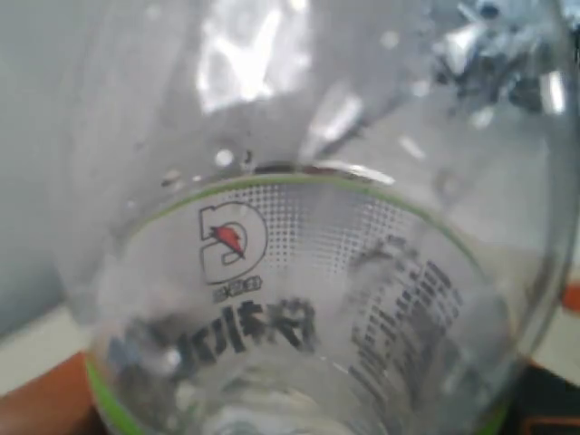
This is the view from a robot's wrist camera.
Measured from the camera, pixel [48, 171] is 59.4 centimetres away.
Measured from the camera, pixel [63, 91] is 58.0 centimetres away.
Measured from the camera, pixel [48, 177] is 59.6 centimetres away.
Measured from the camera, pixel [77, 72] is 58.9 centimetres away.
Measured from the camera, pixel [50, 240] is 62.7 centimetres away.
